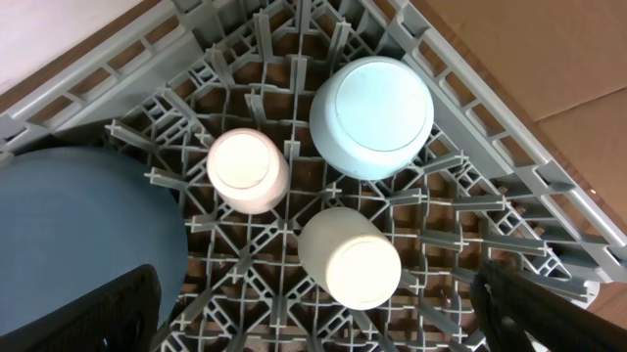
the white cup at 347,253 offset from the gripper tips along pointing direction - 11 centimeters
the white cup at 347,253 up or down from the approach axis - down
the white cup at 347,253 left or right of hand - right
